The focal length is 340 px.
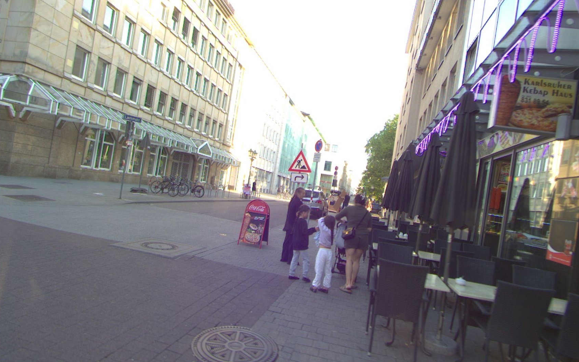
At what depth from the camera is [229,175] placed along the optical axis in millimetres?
42047

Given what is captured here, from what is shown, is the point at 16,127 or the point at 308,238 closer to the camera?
the point at 308,238

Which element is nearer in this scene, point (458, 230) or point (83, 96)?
point (458, 230)

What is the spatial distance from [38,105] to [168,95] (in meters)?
10.3

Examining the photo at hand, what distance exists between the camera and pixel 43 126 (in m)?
16.0

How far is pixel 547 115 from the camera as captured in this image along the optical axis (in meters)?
4.35

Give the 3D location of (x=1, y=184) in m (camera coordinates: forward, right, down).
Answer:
(12.29, -10.64, 0.14)

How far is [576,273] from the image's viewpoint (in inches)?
151

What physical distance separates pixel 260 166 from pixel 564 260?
45513 millimetres

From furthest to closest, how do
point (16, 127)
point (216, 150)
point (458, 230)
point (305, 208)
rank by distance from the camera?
point (216, 150) → point (16, 127) → point (305, 208) → point (458, 230)

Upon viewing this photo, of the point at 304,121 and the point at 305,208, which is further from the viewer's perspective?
the point at 304,121

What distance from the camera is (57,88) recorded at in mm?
16297

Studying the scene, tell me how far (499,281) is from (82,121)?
1789 centimetres

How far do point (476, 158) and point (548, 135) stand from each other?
162cm

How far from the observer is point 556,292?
4010 mm

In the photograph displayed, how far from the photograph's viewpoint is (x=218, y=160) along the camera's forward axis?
3350cm

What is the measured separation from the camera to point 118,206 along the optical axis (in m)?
12.0

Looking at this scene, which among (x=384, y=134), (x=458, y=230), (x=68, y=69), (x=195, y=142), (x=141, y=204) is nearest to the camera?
(x=458, y=230)

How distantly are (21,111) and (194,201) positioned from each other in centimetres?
852

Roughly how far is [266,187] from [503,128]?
5012 cm

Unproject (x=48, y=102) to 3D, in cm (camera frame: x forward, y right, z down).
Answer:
(1452, -1046, -326)

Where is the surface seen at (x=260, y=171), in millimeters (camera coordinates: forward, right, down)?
(49850, -4380, -1313)

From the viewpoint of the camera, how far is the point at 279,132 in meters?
56.0
